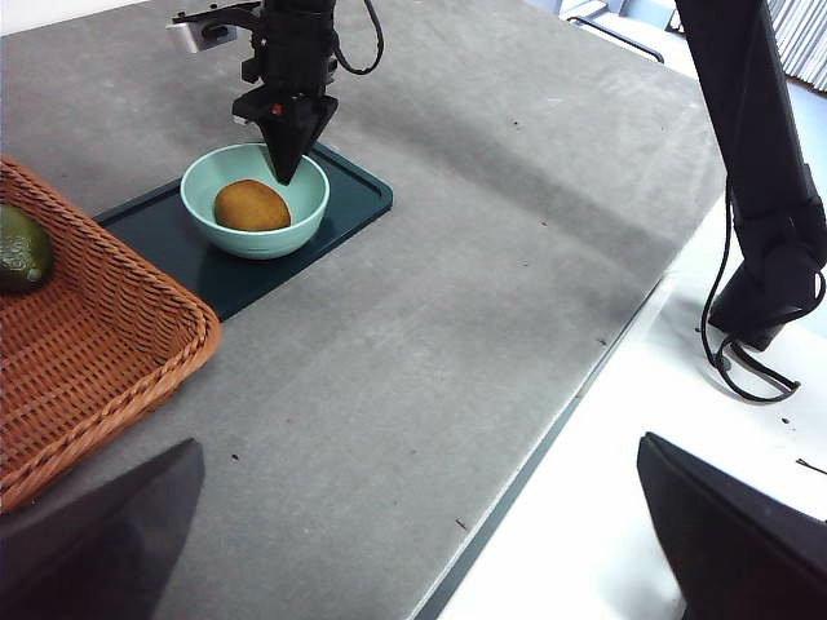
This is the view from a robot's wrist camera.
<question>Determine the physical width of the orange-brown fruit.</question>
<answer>roughly 6.0 cm</answer>
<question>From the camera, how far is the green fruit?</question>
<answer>roughly 42.0 cm</answer>
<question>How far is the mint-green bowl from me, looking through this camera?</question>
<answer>roughly 48.6 cm</answer>
